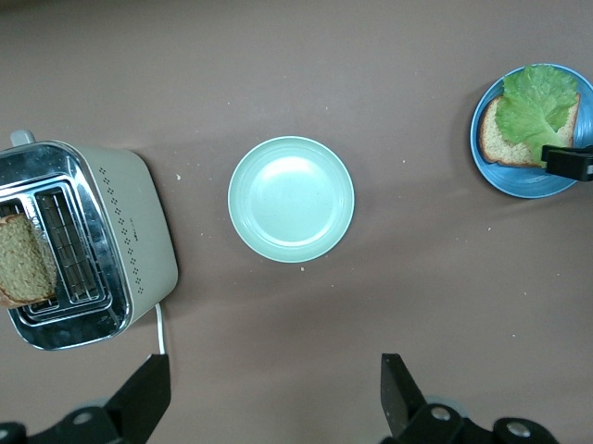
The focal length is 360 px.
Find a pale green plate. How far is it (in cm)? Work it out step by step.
Position in the image: (291, 199)
Edges: (246, 154), (336, 244)
Size in the image = √((336 − 246)² + (244 − 154)²) = 127 px
True size ≈ 20.1 cm
Depth = focal length × true size / size in the image = 360 × 20.1 / 127 = 57.0 cm
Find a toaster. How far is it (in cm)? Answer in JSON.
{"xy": [135, 230], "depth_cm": 47.9}
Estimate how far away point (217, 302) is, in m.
0.616
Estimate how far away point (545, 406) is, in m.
0.621
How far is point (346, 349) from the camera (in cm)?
62.0
